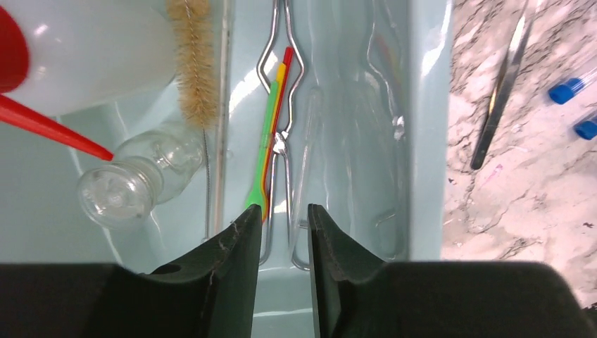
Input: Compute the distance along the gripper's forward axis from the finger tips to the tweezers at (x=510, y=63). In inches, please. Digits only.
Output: 4.5
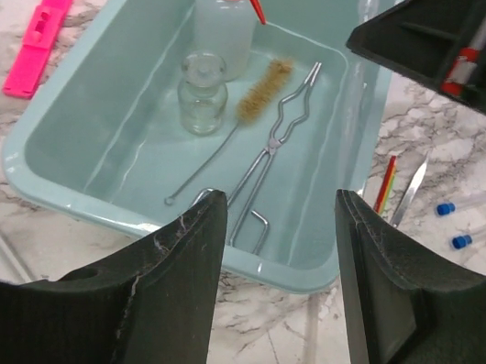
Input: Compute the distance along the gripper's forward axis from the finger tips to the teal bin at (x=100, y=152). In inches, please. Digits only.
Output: 5.0
